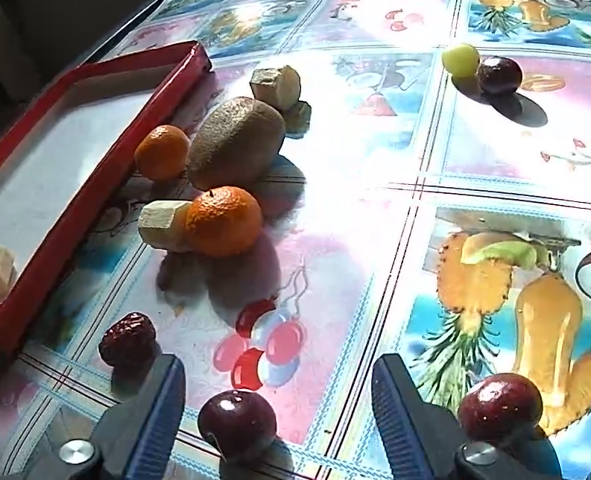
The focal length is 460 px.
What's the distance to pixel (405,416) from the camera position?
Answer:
86 mm.
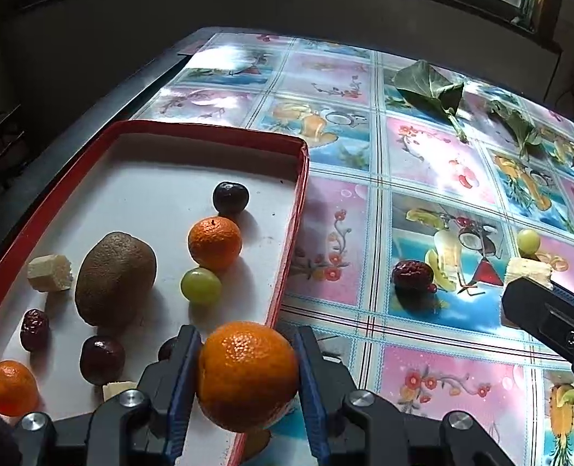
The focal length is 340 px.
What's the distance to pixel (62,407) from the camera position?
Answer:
147 mm.
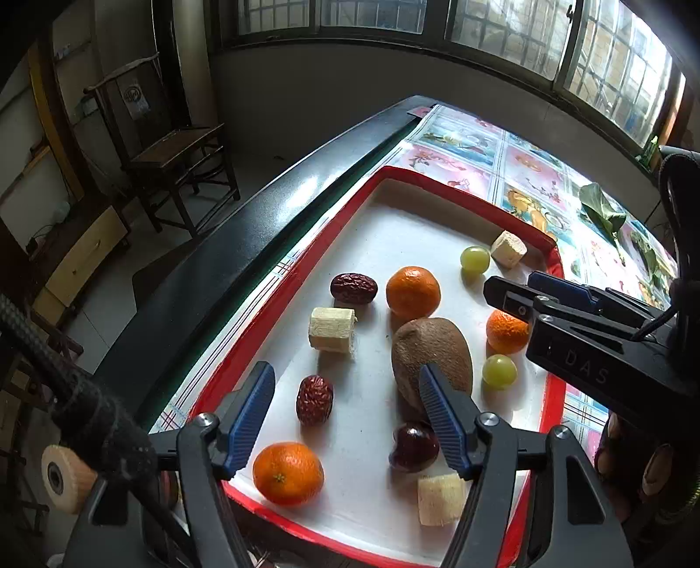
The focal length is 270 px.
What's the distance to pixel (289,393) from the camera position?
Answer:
152 mm.
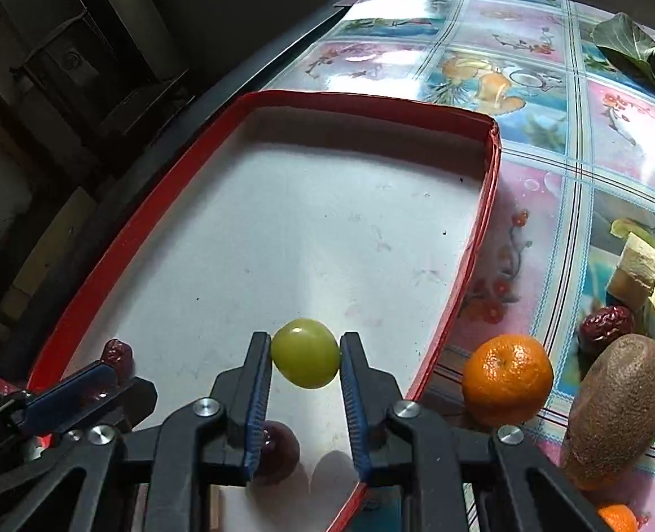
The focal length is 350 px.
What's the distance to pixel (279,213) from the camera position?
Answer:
207 mm.
